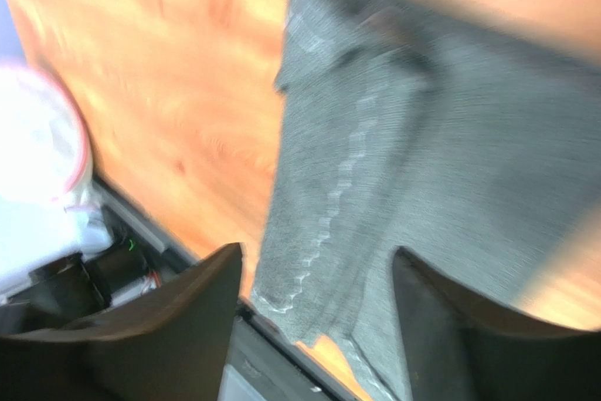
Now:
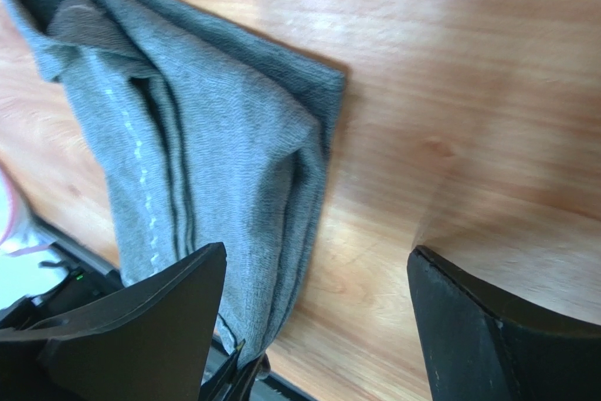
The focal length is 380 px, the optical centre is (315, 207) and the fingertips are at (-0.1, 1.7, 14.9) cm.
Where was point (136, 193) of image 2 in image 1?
[316, 207]
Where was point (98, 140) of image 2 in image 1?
[299, 150]
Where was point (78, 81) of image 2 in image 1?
[314, 88]
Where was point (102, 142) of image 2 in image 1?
[303, 152]
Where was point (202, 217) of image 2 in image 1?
[391, 237]
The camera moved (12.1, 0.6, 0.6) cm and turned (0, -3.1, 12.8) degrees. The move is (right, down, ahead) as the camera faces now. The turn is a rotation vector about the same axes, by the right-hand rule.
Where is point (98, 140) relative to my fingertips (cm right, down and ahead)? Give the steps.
Same point in image 1: (299, 150)
Lens distortion: small
Without the rotation = (299, 150) rotated by (0, 3.1, -12.8) degrees = (307, 153)
Disparity in x = 307 - 98 = 209 px
Pixels from centre = 307 - 315 = -8 px
Depth = (focal length * move right - pixels from centre * move ahead) / disparity = (380 * 12.1 - (-8) * 0.6) / 209 = (4598 - (-4.8)) / 209 = 4602.8 / 209 = 22.0 cm
Right of the camera ~ -12.8 cm
Down from the camera ~ -3.9 cm
From the fingertips = (right, down, depth) - fingertips = (-12.8, -3.9, 22.0) - (-0.1, 1.7, 14.9) = (-12.7, -5.6, 7.1) cm
If I closed now, would that point be between the fingertips? no
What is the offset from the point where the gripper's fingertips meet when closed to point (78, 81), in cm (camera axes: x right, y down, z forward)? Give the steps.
Same point in image 1: (314, 88)
Lens distortion: small
Without the rotation = (314, 88) rotated by (0, 3.1, -12.8) degrees = (308, 89)
Disparity in x = 308 - 78 = 230 px
Pixels from centre = 308 - 315 = -7 px
Depth = (focal length * move right - pixels from centre * move ahead) / disparity = (380 * 12.1 - (-7) * 0.6) / 230 = (4598 - (-4.2)) / 230 = 4602.2 / 230 = 20.0 cm
Right of the camera ~ -12.7 cm
Down from the camera ~ -6.7 cm
From the fingertips = (right, down, depth) - fingertips = (-12.7, -6.7, 20.0) - (-0.1, 1.7, 14.9) = (-12.6, -8.4, 5.1) cm
If I closed now, would that point be between the fingertips? no
